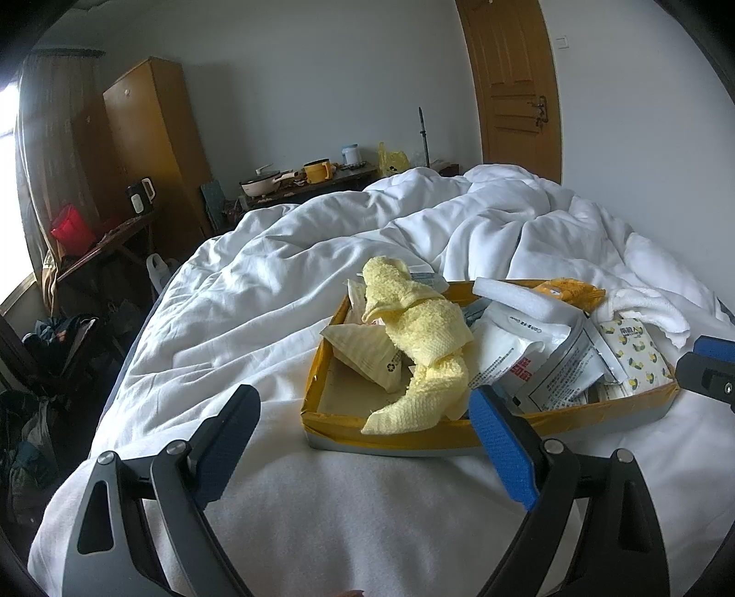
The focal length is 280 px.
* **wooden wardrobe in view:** Yes
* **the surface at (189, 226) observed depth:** 65 inches
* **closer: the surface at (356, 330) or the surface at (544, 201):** The surface at (356, 330)
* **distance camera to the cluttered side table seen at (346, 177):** 67 inches
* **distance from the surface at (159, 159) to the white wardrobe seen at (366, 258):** No white wardrobe in view
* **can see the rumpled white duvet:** Yes
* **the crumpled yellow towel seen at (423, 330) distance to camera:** 7 inches
